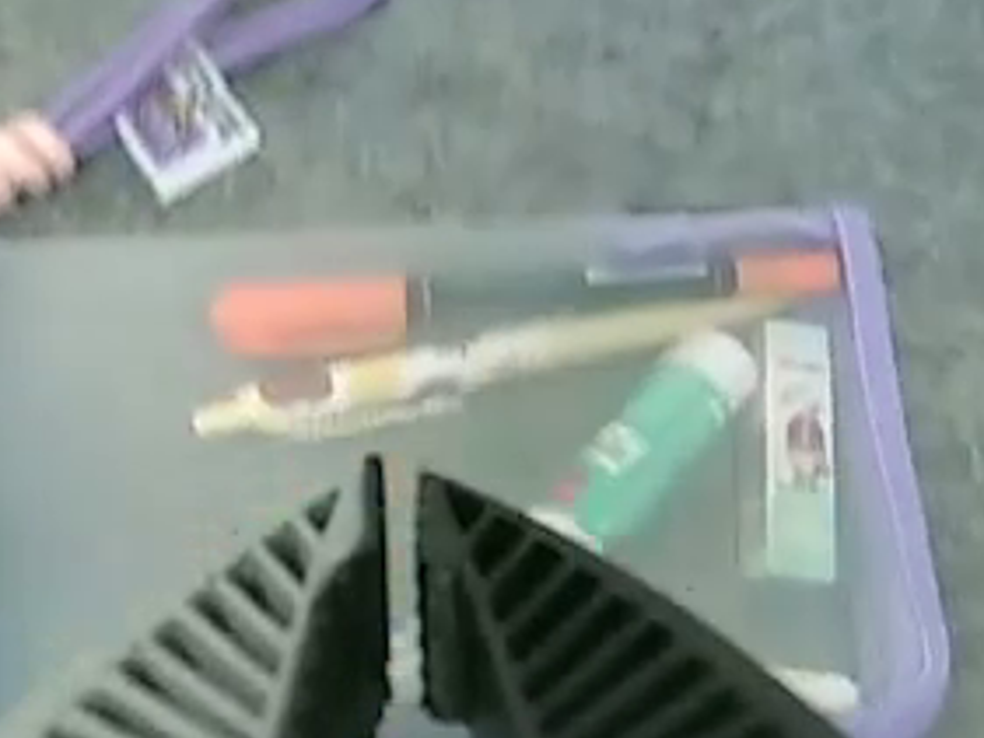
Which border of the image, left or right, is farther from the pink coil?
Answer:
right
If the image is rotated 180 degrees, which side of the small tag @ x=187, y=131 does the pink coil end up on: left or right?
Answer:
right
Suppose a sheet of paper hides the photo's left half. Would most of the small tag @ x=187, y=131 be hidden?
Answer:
yes
